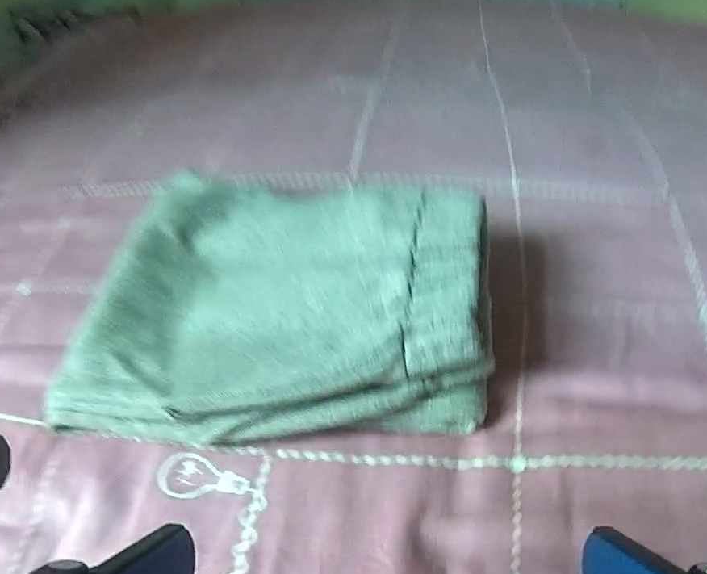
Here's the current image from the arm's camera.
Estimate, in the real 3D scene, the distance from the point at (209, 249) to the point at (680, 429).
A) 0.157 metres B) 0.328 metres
B) 0.328 metres
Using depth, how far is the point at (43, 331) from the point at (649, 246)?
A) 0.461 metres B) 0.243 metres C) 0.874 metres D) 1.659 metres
A) 0.461 metres
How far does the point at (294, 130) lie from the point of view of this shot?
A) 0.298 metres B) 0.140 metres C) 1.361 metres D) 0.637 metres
D) 0.637 metres
